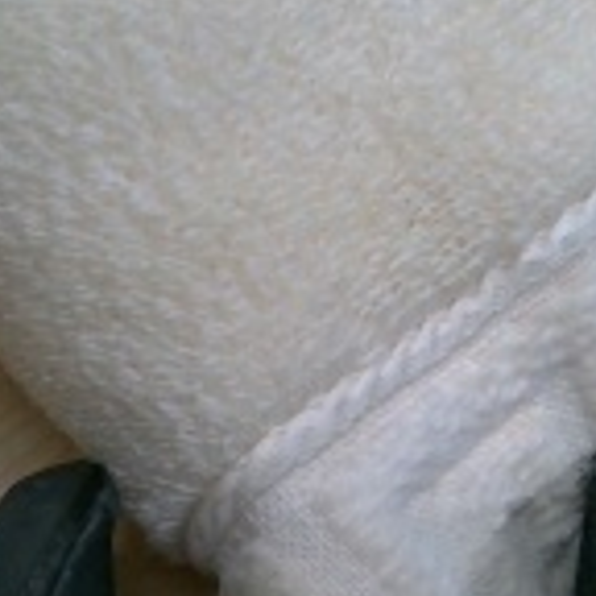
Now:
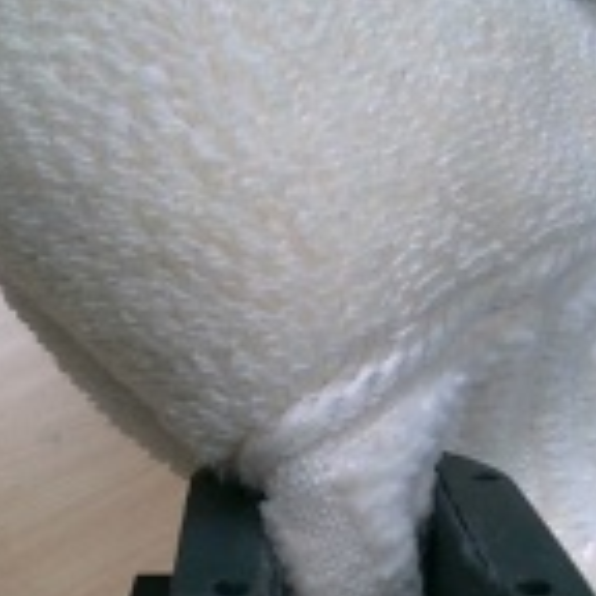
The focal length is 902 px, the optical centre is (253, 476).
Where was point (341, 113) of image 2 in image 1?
moved
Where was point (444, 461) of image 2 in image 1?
moved
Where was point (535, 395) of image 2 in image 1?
moved
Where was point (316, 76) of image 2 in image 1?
moved
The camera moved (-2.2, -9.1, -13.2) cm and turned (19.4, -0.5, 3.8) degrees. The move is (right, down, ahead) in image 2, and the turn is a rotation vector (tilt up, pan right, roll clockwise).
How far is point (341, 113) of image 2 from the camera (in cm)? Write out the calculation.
Match in image 1: it moved, so can't triangulate
Depth ≈ 9.1 cm
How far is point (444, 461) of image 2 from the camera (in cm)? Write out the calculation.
Match in image 1: it moved, so can't triangulate
Depth ≈ 9.9 cm
